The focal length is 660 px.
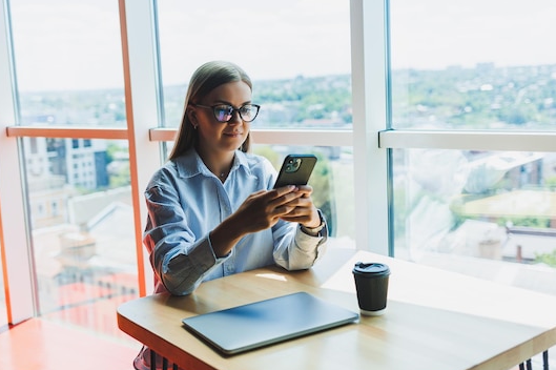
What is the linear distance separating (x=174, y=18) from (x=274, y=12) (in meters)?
0.57

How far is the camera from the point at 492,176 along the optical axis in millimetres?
2114

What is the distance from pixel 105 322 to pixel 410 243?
1843 millimetres

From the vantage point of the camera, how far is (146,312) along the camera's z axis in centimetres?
146

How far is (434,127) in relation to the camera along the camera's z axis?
7.38 feet

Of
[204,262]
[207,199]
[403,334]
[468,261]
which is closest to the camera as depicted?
[403,334]

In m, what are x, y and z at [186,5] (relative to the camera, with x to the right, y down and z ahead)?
(-0.41, -0.81, 2.94)

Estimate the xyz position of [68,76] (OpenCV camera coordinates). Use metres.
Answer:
(-1.10, -0.57, 3.45)

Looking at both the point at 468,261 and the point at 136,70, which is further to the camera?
the point at 136,70

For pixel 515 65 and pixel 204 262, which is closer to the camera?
pixel 204 262

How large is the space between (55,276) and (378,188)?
2280mm

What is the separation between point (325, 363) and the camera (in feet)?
3.75

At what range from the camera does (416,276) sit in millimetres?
1618

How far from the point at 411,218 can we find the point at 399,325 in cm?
107

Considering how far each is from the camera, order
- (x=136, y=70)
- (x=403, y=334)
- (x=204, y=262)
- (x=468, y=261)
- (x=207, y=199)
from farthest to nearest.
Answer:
(x=136, y=70) > (x=468, y=261) > (x=207, y=199) > (x=204, y=262) > (x=403, y=334)

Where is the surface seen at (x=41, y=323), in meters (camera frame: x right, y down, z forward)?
(-1.35, 0.79, 3.75)

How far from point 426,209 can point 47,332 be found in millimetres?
2293

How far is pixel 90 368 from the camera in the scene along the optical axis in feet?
9.98

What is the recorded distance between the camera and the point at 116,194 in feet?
11.0

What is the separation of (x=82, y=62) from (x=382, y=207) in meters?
1.86

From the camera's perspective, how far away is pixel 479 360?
1.15 metres

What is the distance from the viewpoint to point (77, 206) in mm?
3602
